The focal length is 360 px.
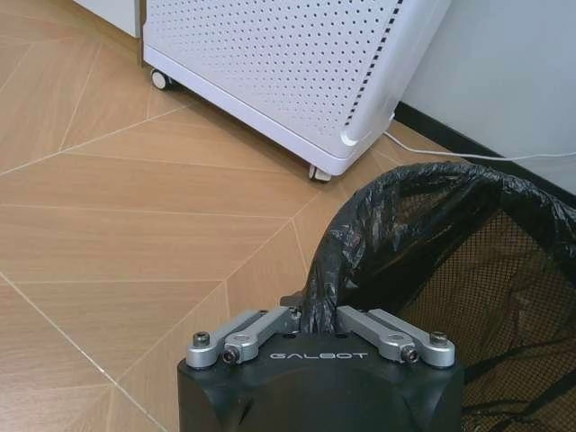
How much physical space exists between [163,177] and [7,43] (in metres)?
0.55

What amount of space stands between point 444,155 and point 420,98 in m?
0.18

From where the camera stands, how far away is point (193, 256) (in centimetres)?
56.9

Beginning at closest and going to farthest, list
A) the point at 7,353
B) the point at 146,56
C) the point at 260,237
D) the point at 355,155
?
the point at 7,353, the point at 260,237, the point at 355,155, the point at 146,56

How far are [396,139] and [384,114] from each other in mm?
262

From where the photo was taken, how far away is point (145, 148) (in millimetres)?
712

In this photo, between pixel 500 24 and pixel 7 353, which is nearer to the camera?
pixel 7 353

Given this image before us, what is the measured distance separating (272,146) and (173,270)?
408 mm

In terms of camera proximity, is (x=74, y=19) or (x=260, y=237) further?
(x=74, y=19)

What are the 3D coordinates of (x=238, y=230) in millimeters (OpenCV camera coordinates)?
(-91, 17, 629)

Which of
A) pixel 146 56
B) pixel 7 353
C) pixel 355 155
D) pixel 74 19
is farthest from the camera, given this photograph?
pixel 74 19

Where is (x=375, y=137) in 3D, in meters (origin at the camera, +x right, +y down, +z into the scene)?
(0.204, -0.200, 0.843)

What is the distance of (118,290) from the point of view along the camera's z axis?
1.629ft

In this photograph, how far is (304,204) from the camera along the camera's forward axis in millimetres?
722

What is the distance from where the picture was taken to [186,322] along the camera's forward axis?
1.610ft

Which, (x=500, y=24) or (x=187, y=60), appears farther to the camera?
(x=500, y=24)

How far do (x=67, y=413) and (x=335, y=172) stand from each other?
1.849ft

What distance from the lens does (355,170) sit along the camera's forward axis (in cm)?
85.7

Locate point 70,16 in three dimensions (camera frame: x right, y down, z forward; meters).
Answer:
(-0.608, -0.566, 0.970)

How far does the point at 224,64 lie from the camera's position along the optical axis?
713mm

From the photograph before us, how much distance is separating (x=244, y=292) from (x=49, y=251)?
0.29 m

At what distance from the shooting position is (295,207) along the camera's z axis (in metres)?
0.71

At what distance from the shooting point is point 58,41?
87.7 centimetres
